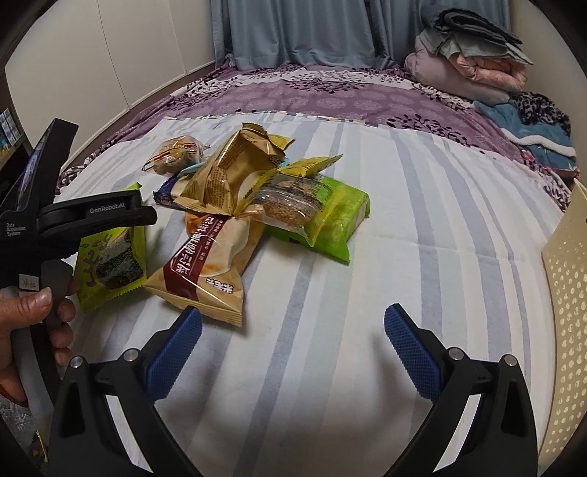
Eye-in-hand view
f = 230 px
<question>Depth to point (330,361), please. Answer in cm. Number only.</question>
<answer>12.5</answer>
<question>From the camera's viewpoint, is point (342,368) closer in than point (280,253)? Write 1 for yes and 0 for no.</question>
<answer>1</answer>
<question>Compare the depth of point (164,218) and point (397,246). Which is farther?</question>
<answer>point (164,218)</answer>
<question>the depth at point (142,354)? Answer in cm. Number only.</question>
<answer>6.3</answer>
